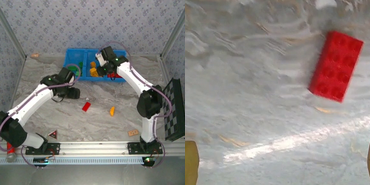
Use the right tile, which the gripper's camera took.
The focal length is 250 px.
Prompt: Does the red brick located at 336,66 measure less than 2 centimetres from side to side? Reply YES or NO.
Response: NO

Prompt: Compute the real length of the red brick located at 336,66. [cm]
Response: 6.4 centimetres

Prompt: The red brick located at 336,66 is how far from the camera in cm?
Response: 24.1 centimetres

